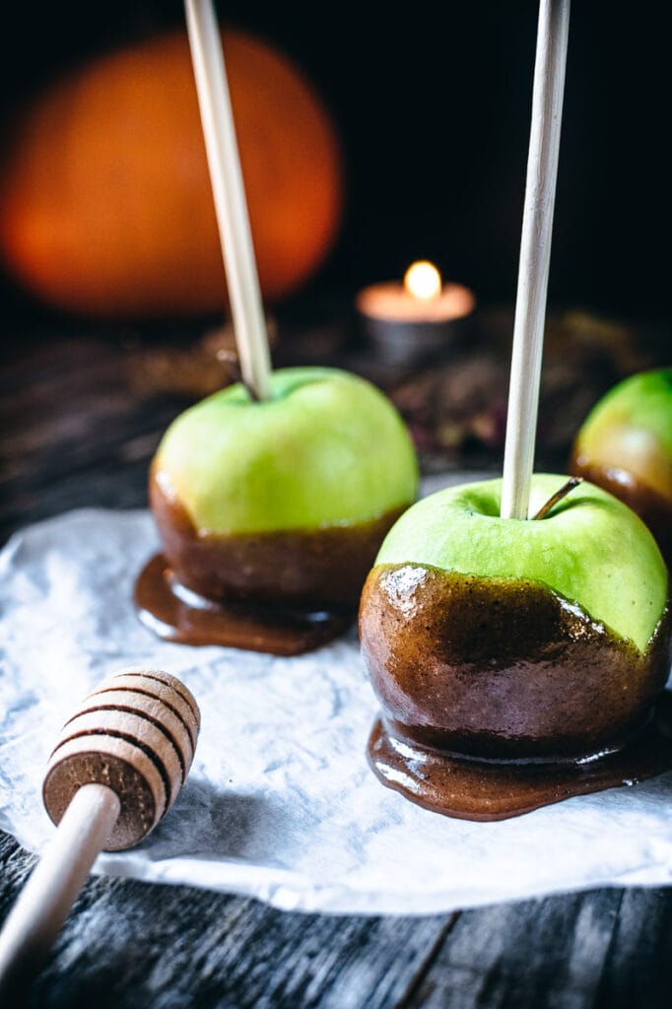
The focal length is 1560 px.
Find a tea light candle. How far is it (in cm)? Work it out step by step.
Location: (415, 311)
Edges: (364, 323), (474, 298)
Apparent span = √((474 - 364)² + (323 - 298)²) = 113 px
Actual span ≈ 4.2 cm
Depth = focal length · actual span / apparent span = 1560 · 4.2 / 113 = 58.0 cm
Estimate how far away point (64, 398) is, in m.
0.55
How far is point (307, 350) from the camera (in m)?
0.60
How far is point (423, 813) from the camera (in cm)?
30.0
